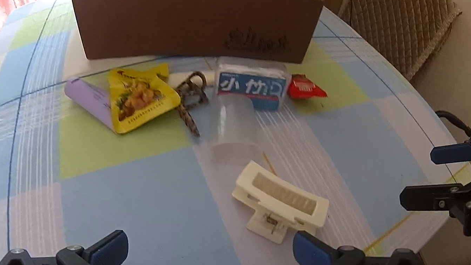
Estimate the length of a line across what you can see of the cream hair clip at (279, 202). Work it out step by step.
Real size: about 5.4 cm
Opposite edges: (262, 236), (289, 183)
Size in the image = sqrt((289 - 262)^2 + (236 - 183)^2) = 59 px
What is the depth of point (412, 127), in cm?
34.0
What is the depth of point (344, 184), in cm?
27.5
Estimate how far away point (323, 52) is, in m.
0.411
